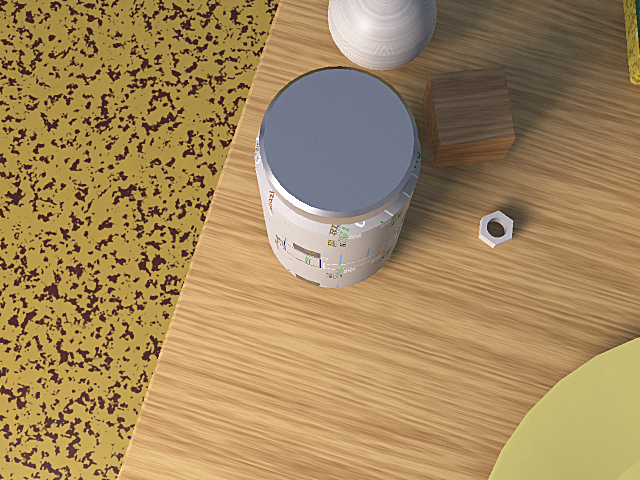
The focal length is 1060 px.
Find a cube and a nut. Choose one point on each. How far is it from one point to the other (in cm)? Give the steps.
Cube: at (468, 117), depth ≈ 53.0 cm
Nut: at (503, 222), depth ≈ 55.2 cm
Gap across the image ≈ 5.6 cm
Depth gap = 55.2 - 53.0 = 2.2 cm
Straight-line distance = √(gap across the image² + depth gap²) = √(5.6² + 2.2²) = 6.0 cm
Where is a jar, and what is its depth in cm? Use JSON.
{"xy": [336, 174], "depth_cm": 41.6}
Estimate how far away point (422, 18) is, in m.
0.534
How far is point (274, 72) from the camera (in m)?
0.576
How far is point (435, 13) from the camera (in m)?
0.546
